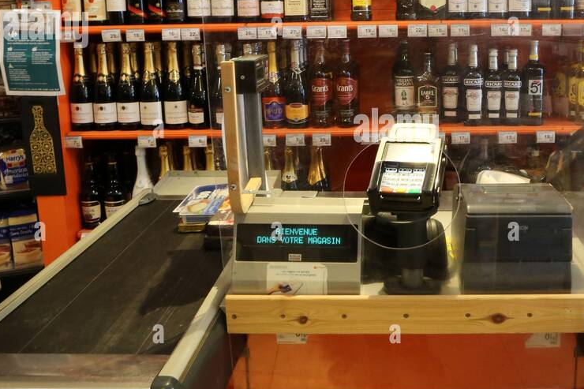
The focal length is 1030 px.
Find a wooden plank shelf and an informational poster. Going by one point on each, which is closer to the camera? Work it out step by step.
Wooden plank shelf: at (407, 315), depth ≈ 158.3 cm
Informational poster: at (31, 52), depth ≈ 309.5 cm
Comparison: 158.3 < 309.5
Answer: wooden plank shelf
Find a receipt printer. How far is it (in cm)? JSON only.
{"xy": [513, 238], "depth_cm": 158.2}
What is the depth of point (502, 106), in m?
1.696
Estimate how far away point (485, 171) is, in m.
1.697
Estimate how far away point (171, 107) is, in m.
3.266
